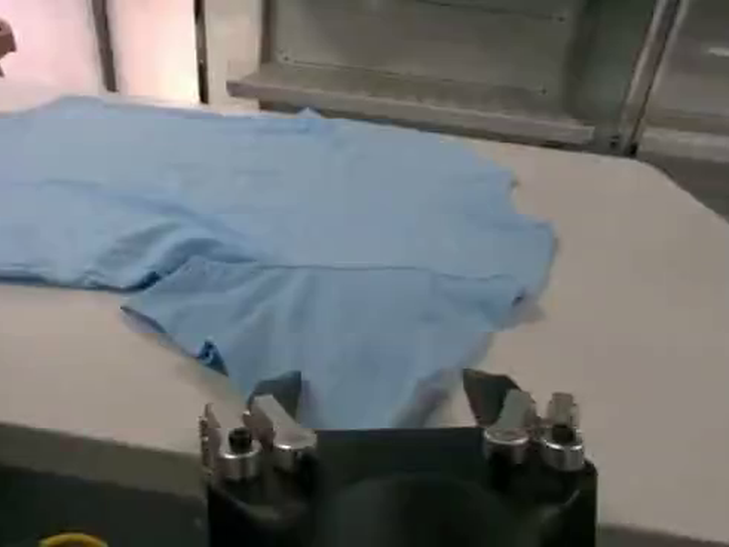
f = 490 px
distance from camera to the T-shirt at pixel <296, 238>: 34.3 centimeters
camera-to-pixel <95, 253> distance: 29.9 centimeters
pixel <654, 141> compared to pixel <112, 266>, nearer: pixel <112, 266>
